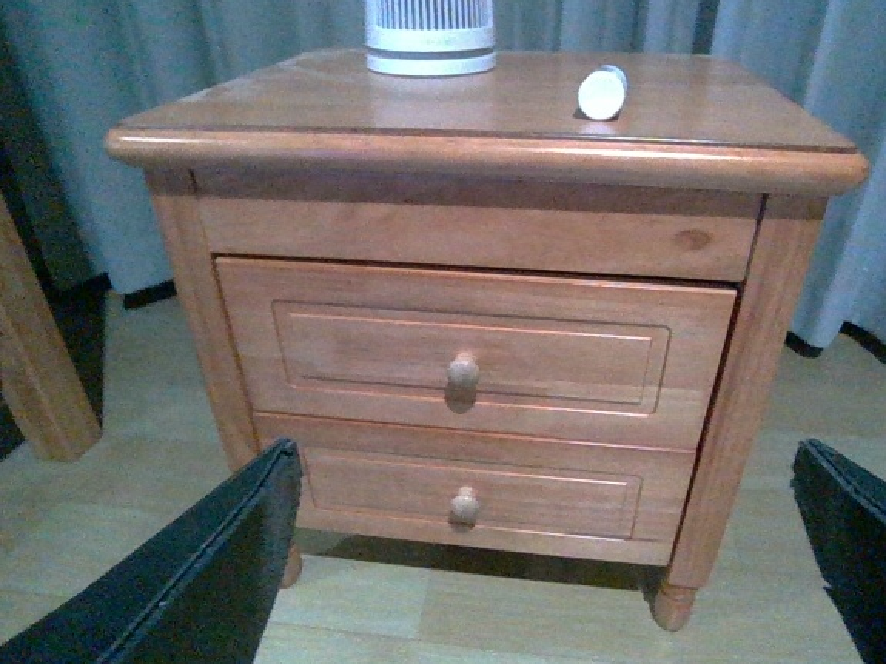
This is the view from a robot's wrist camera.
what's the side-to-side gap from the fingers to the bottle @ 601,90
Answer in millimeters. Looks like 61 mm to the right.
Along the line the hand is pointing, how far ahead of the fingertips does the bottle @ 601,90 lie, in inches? Estimated 13.4 in.
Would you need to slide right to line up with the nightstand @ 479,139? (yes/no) No.
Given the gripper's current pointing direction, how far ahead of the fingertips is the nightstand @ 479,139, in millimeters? 304 mm more.
